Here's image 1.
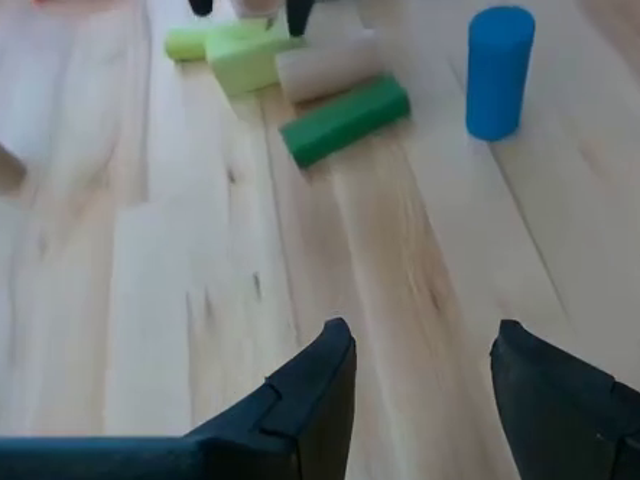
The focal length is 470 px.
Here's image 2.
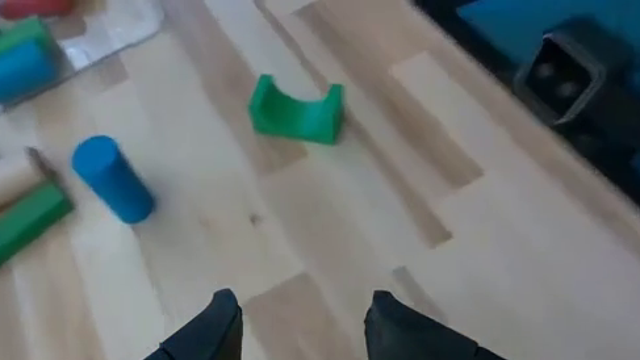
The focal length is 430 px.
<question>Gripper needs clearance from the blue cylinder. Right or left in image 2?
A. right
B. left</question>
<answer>A.</answer>
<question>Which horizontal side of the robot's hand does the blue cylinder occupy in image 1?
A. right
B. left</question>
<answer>A.</answer>
